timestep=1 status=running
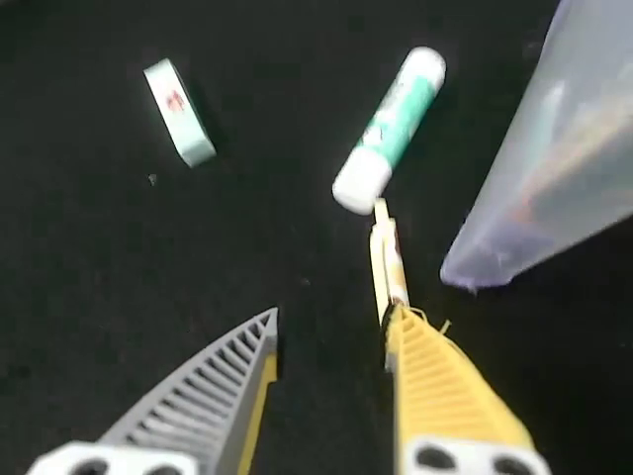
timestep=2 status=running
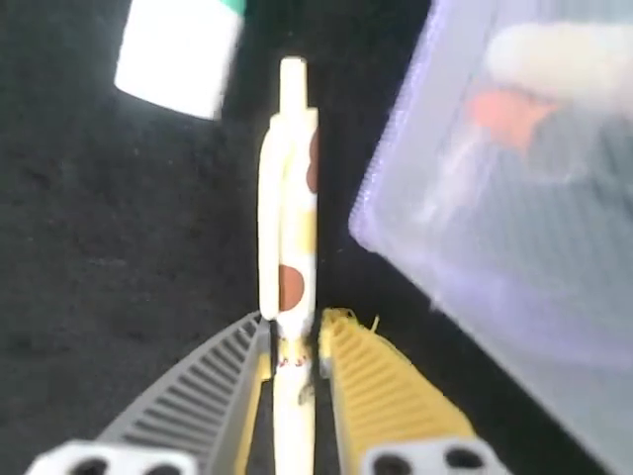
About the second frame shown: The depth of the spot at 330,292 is 0.151 metres.
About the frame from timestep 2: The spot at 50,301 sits 0.144 metres from the camera.
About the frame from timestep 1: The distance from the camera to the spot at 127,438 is 0.080 metres.
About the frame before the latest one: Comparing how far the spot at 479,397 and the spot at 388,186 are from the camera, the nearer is the spot at 479,397.
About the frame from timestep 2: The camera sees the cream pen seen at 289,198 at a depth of 0.116 metres.
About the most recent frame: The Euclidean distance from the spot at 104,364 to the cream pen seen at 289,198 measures 0.091 metres.
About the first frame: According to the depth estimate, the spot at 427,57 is 0.224 metres from the camera.
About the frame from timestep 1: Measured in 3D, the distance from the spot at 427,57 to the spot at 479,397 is 0.181 metres.
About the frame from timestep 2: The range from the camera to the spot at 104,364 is 0.152 metres.
